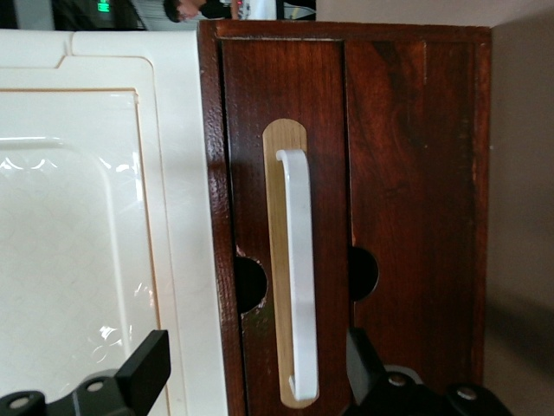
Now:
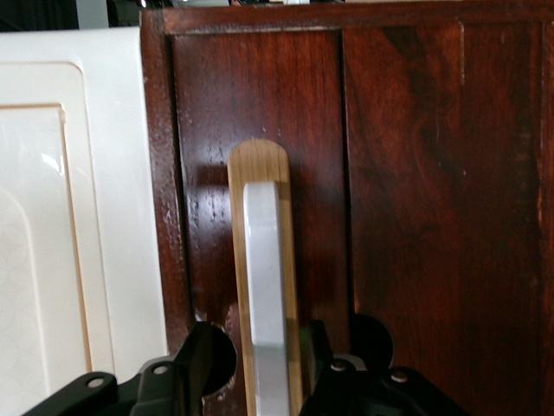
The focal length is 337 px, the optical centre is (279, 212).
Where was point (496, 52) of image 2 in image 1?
[446, 62]
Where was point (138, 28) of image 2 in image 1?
[195, 32]
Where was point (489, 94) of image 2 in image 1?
[442, 91]
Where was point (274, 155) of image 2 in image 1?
[297, 131]
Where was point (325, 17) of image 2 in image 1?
[332, 32]
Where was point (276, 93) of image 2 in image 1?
[298, 85]
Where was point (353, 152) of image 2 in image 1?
[351, 130]
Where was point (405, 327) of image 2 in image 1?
[386, 256]
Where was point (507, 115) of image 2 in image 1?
[454, 106]
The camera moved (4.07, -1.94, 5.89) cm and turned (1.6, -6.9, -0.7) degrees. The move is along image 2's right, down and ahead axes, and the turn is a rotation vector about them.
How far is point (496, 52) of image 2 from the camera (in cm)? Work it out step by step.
Same point in image 1: (446, 62)
Lens distortion: small
With the camera's turn undone = (446, 62) rotated by (-1.6, 6.9, 0.7) degrees = (499, 65)
Shift in y = 65 - 52 = 13 px
Pixels from centre = 65 - 212 = -147 px
Depth = (focal length * move down - pixels from centre * move ahead) / shift = (337 * (-1.94) - (-147) * 5.89) / 13 = (-653.78 - (-865.83)) / 13 = 212.05 / 13 = 16.3 cm
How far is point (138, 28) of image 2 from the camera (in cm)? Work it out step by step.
Same point in image 1: (195, 32)
Lens distortion: small
With the camera's turn undone = (195, 32) rotated by (-1.6, 6.9, 0.7) degrees = (240, 47)
Shift in x = 240 - 138 = 102 px
Pixels from centre = 240 - 279 = -39 px
Depth = (focal length * move right - pixels from centre * move ahead) / shift = (337 * 4.07 - (-39) * 5.89) / 102 = (1371.59 - (-229.71)) / 102 = 1601.3 / 102 = 15.7 cm
